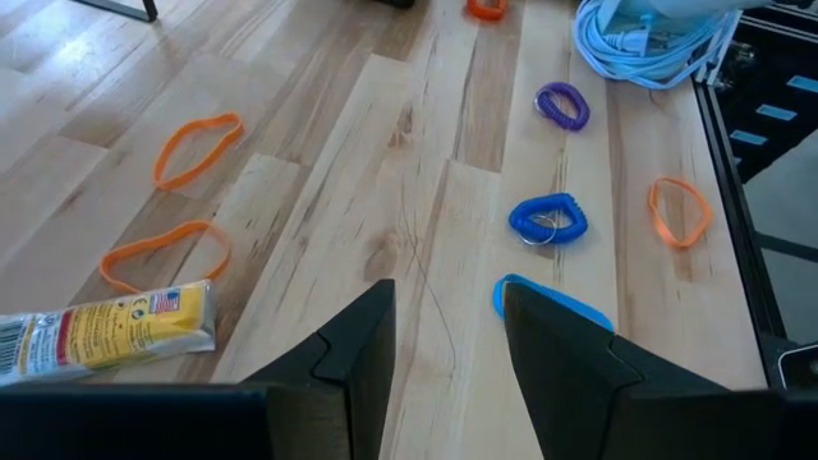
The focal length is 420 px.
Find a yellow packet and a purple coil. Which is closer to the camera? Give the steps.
Yellow packet: at (60, 345), depth ~ 19.0 cm
Purple coil: at (560, 88), depth ~ 37.7 cm
Comparison: 19.0 < 37.7
Answer: yellow packet
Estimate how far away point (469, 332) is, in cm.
24.4
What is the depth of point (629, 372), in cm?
6.1
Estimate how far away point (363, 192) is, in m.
0.29
